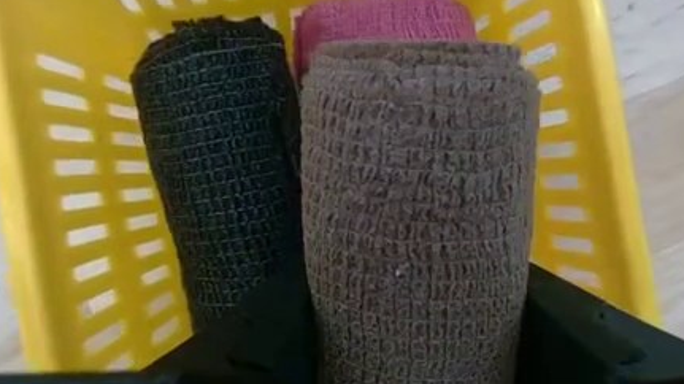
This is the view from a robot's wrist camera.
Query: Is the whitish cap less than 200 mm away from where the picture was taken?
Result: I can't find the whitish cap in this picture.
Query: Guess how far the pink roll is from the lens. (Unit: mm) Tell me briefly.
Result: 96 mm or so.
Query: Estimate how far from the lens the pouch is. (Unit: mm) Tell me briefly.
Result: I can't see the pouch here.
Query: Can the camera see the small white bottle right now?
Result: no
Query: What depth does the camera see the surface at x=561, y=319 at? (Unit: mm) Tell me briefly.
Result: Around 69 mm.
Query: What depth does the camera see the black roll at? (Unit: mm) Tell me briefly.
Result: Maybe 105 mm.
